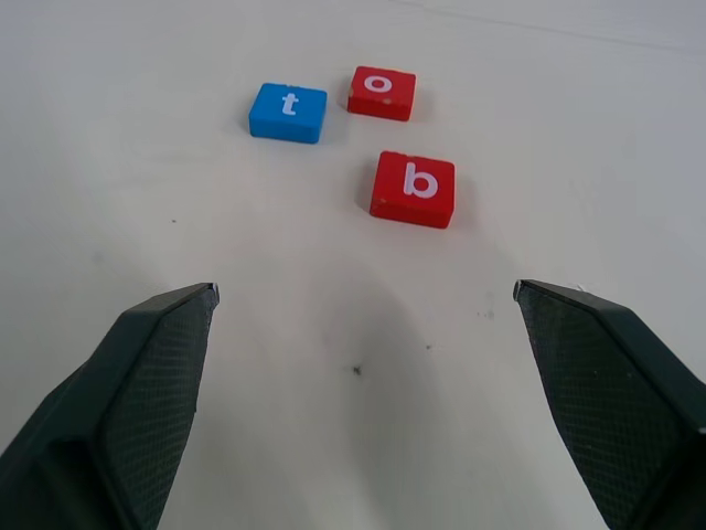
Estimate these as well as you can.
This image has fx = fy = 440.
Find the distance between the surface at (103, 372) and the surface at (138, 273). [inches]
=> 3.6 in
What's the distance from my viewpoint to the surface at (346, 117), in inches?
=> 8.3 in
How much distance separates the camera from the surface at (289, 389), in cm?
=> 12.2 cm
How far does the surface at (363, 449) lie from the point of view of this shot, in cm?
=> 11.2 cm
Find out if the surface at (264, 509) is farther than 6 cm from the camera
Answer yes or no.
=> yes
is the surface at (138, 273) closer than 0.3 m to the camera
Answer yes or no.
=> yes
